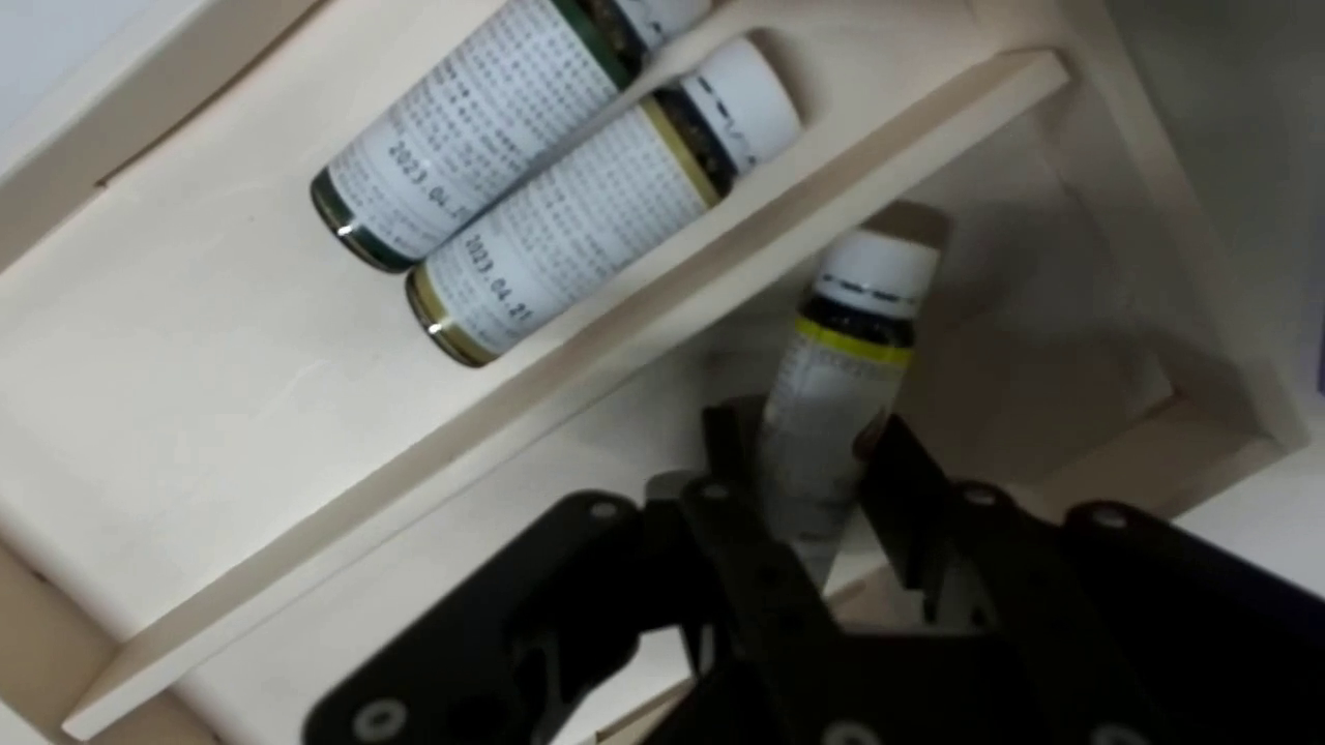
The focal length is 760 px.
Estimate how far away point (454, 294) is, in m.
0.14
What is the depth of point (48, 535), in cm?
17.6
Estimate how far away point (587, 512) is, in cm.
11.7
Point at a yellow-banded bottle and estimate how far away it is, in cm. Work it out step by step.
Position in the image: (833, 397)
Endpoints: (779, 363), (892, 405)
Apparent size = √((892 - 779)² + (405 - 363)²) = 121 px
Physical size ≈ 2.3 cm
Distance = focal length × physical size / apparent size = 760 × 2.3 / 121 = 14.4 cm
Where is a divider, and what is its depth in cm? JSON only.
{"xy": [568, 379], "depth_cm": 14.9}
